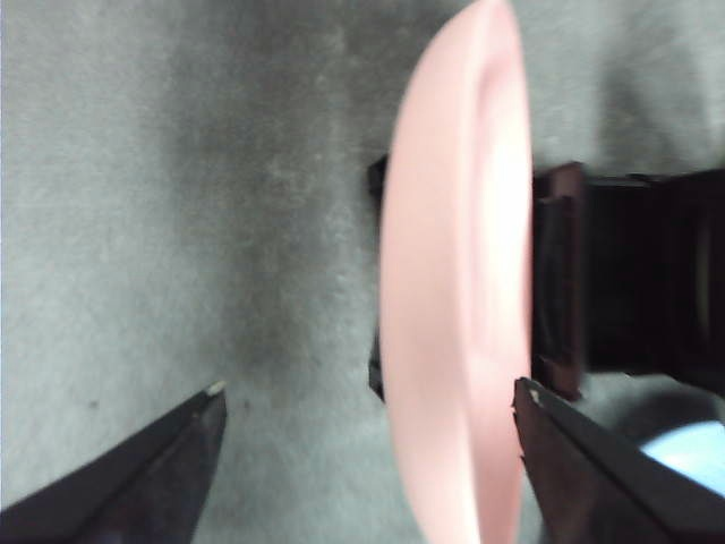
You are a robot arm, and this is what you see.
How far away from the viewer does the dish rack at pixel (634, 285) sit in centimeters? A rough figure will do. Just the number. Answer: 30
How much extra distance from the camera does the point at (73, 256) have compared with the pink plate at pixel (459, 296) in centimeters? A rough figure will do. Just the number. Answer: 13
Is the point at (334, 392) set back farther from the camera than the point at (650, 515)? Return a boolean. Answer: true
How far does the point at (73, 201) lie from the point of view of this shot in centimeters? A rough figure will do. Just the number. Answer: 25
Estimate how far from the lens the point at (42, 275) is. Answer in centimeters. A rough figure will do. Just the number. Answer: 25
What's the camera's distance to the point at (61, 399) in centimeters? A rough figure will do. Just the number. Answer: 25
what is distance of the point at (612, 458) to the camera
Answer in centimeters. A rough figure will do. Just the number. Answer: 9
